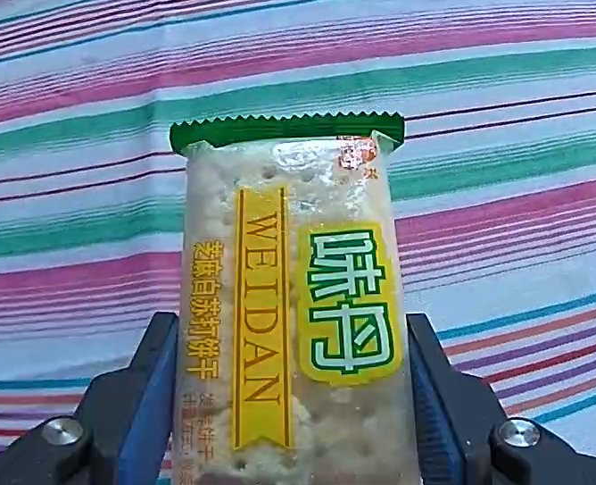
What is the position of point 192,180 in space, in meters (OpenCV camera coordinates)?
(-0.026, -0.015, 0.131)

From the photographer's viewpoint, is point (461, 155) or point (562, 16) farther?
point (562, 16)

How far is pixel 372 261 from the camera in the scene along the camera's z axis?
118mm

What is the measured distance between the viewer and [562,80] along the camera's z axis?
190mm

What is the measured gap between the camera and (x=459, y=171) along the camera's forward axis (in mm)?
175

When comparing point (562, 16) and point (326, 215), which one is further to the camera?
point (562, 16)

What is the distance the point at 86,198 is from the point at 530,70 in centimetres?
17.3

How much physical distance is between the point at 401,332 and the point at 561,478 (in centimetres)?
4.8

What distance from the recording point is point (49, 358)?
153 mm

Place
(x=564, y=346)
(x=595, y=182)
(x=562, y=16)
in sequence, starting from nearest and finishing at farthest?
(x=564, y=346) → (x=595, y=182) → (x=562, y=16)

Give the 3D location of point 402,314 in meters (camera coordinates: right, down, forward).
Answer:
(0.022, 0.015, 0.112)

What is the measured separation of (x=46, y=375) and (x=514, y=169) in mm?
163

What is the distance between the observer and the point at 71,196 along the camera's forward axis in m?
0.18

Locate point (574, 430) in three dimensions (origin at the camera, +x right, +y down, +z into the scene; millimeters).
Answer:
(76, 54, 132)

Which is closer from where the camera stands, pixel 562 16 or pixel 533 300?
pixel 533 300

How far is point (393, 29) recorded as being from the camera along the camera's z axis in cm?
20.8

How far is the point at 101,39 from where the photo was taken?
218mm

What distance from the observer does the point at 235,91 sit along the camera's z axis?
0.20 m

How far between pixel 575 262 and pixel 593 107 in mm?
68

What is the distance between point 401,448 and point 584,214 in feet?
0.36

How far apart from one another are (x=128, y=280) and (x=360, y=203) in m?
0.08

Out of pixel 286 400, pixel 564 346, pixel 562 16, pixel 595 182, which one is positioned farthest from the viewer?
pixel 562 16

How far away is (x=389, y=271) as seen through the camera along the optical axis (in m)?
0.12
